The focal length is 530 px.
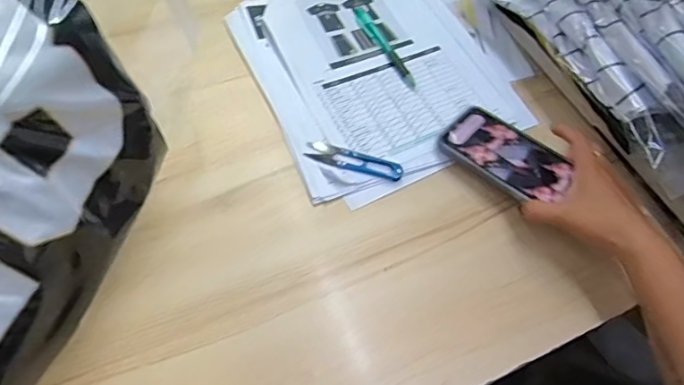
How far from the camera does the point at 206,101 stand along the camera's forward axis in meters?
0.576

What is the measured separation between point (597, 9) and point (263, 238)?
41.8 cm

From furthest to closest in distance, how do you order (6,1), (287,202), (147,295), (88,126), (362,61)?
(362,61) > (287,202) > (147,295) > (88,126) > (6,1)

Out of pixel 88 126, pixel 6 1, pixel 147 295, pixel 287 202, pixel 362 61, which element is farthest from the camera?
pixel 362 61

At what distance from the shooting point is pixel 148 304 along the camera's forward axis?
17.87 inches

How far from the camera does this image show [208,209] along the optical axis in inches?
20.09

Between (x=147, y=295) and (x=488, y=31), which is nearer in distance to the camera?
(x=147, y=295)

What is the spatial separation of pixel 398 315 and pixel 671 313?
22.4 cm

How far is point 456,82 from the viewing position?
2.051 ft

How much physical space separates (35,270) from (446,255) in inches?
13.88

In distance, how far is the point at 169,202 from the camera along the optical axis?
0.502 meters

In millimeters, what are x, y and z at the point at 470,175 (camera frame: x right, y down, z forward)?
(140, -20, 574)

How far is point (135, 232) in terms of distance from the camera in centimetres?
47.4

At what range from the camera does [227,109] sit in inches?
22.65

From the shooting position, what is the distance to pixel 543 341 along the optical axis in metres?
0.495

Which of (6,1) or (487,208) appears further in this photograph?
(487,208)

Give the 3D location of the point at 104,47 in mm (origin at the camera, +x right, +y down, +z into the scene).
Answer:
(-174, -107, 383)

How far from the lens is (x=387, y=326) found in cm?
48.4

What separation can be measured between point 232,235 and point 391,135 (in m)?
0.204

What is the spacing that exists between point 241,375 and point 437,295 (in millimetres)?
192

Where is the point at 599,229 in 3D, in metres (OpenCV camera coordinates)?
(0.231, 0.033, 0.473)

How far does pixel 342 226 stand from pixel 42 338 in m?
0.265
